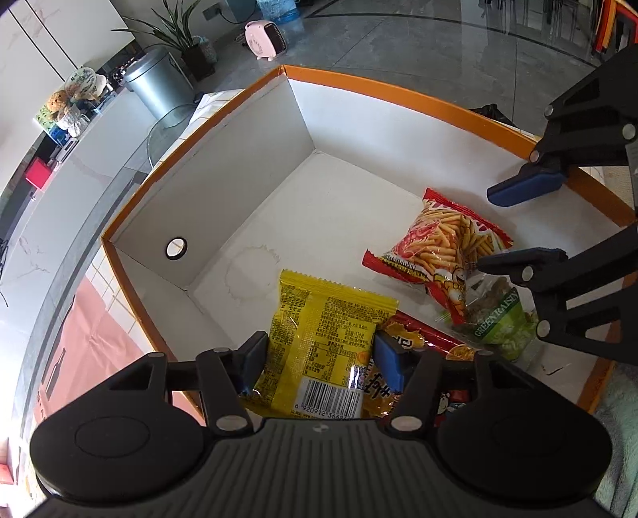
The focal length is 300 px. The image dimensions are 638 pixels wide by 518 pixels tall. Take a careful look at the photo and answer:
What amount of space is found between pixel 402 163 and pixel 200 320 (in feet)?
0.690

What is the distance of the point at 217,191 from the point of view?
0.795 feet

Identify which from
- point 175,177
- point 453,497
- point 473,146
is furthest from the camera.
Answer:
point 175,177

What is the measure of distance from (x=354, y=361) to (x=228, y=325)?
141 millimetres

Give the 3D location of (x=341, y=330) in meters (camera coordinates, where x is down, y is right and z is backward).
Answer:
(0.029, 0.009, -0.134)

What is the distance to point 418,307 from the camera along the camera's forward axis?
20.1 cm

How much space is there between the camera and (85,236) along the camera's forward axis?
109.1cm

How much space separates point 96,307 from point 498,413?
401 millimetres

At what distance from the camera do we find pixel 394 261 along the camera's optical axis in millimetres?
174

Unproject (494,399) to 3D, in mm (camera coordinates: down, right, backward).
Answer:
(34, 44, -61)

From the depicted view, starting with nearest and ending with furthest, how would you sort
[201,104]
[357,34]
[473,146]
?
[473,146] → [201,104] → [357,34]

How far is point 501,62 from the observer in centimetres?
91.3

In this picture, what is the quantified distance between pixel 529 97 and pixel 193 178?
4.011 feet

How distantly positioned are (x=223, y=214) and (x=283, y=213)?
0.183ft

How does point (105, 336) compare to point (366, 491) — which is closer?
point (366, 491)

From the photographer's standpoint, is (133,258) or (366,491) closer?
(366,491)

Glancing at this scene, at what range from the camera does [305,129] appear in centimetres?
28.0

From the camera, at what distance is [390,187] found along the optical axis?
0.252 m

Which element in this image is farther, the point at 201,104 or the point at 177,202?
the point at 201,104

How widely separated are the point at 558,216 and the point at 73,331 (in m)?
0.519

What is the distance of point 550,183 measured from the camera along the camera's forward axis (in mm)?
106

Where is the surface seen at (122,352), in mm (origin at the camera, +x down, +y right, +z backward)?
(90, -209, -255)

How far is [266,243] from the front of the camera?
0.260 m
